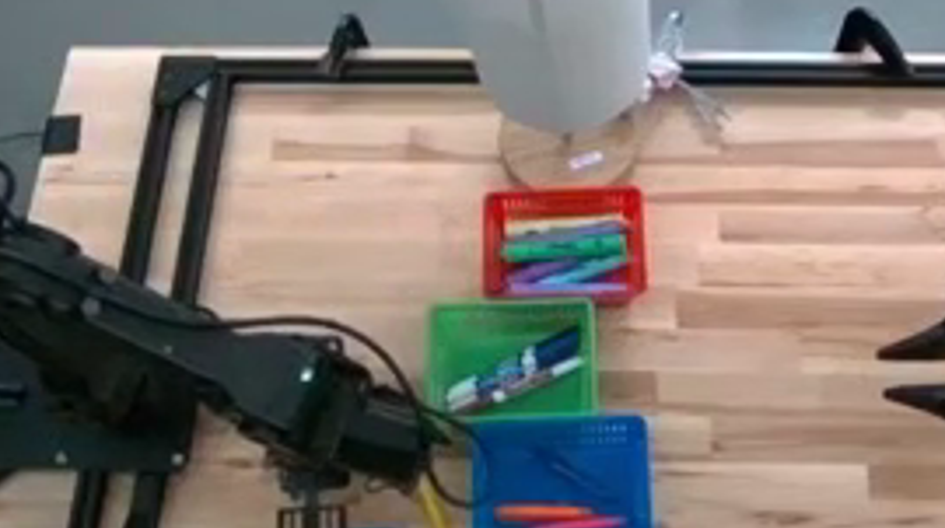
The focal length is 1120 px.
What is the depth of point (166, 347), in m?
0.720
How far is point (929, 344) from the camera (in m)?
0.899
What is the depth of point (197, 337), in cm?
73.7
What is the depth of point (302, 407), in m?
0.783
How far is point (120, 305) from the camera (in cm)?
70.0
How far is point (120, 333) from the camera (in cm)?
69.9
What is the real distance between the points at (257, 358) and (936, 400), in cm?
51.3
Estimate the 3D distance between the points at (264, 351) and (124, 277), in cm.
10.9
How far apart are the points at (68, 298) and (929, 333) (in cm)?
62.7
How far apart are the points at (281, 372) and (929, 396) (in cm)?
48.9
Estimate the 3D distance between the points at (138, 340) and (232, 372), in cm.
7.0
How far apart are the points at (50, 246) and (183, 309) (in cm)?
9.1
